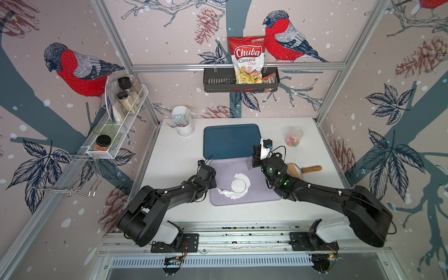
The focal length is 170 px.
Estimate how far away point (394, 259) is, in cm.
71.0
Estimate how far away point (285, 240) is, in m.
0.758
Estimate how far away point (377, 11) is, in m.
0.740
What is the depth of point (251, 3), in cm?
75.9
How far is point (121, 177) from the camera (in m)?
0.884
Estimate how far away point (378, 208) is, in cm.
44.8
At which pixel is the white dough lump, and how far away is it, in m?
(233, 195), 0.868 m
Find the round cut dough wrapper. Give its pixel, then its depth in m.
(238, 185), 0.911 m
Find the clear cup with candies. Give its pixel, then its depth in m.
(293, 135), 1.038 m
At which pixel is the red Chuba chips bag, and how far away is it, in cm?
(247, 53), 80.5 cm
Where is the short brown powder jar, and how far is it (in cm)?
(103, 141), 60.3 cm
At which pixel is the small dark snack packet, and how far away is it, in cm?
(271, 78), 87.2 cm
